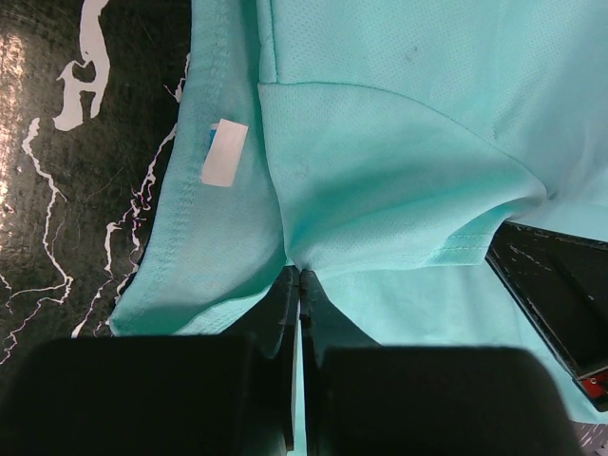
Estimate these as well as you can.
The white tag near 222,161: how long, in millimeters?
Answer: 26 millimeters
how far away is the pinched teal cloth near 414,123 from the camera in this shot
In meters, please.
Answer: 0.169 meters
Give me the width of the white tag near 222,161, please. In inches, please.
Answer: 0.5 inches
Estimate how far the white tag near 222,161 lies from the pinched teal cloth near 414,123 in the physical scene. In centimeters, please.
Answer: 8.8 centimeters
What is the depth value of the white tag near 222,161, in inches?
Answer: 5.8 inches
